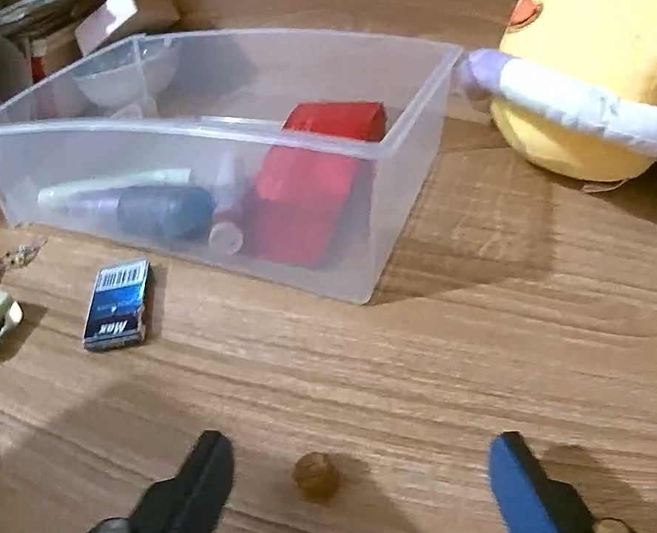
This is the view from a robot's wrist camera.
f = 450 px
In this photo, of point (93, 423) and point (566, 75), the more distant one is point (566, 75).
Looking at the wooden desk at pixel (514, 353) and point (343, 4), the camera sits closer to the wooden desk at pixel (514, 353).
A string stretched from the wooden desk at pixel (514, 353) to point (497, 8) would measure 12 inches.
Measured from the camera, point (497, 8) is 12 inches away.
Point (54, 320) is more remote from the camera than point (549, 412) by 2 inches.
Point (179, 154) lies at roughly 7 inches from the camera.
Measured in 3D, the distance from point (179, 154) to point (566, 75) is 7 inches.
